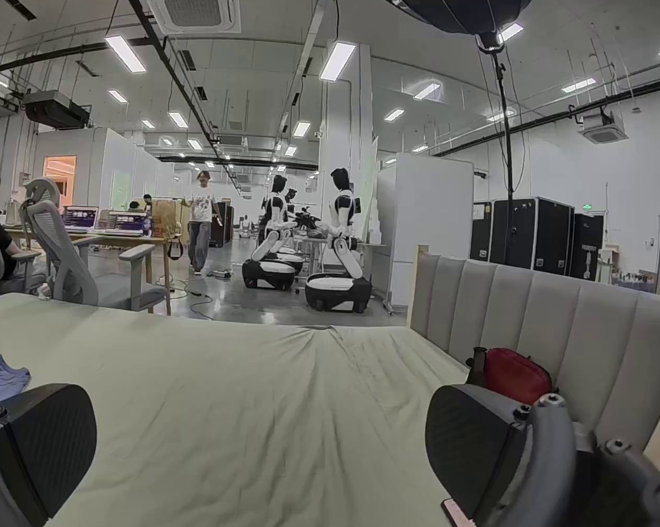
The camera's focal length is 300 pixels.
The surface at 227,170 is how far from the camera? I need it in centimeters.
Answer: 721.6 cm or so.
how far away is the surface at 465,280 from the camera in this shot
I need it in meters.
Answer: It's 0.997 m away.
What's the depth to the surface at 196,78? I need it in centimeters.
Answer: The camera is 623.2 cm from the surface at 196,78.
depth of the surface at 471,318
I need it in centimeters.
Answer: About 94.8 cm.
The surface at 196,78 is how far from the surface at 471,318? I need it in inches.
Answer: Just about 323.5 in.
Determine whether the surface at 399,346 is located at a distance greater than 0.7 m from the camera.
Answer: yes
